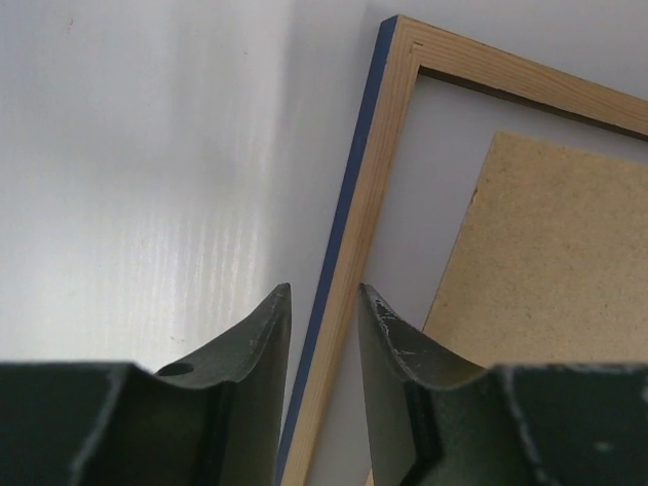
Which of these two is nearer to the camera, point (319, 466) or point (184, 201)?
point (184, 201)

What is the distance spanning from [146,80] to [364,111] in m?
0.09

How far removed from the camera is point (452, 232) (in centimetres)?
21.4

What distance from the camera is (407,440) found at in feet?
0.21

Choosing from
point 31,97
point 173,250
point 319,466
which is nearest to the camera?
point 31,97

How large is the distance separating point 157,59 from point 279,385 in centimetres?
12.9

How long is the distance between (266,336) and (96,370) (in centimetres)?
6.2

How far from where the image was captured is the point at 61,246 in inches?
6.64

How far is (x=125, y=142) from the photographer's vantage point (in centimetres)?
15.9

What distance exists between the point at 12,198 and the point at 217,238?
81mm

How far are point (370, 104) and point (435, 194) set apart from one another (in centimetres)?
6.0

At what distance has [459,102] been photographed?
19.1 cm

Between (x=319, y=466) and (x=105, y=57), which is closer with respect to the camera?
(x=105, y=57)

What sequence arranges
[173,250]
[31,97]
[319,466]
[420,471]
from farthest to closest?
[319,466]
[173,250]
[31,97]
[420,471]

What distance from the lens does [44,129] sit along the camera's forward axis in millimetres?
151

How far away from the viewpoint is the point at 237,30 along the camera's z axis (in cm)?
15.5

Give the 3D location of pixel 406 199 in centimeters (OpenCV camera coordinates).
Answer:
(4.1, -2.1, 20.0)

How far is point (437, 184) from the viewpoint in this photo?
203mm

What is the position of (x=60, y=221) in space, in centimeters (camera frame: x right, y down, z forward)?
(-11.0, -0.9, 16.5)

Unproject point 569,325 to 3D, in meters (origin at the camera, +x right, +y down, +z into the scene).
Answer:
(0.155, 0.052, 0.246)

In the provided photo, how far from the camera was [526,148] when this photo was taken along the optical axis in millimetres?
206

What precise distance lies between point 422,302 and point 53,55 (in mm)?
201

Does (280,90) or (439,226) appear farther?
(439,226)
